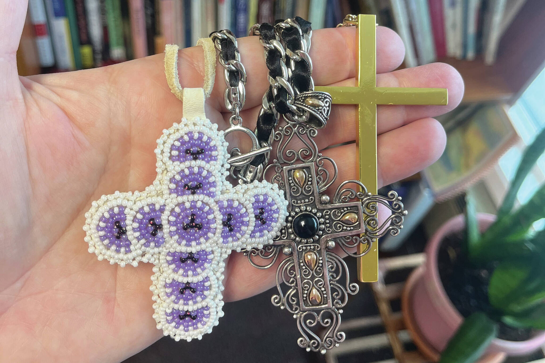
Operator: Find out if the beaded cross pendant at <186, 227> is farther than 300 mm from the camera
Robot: no
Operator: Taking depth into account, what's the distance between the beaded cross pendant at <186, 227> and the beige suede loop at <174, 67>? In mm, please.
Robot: 45 mm
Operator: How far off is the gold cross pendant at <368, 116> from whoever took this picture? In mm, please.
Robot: 146 mm
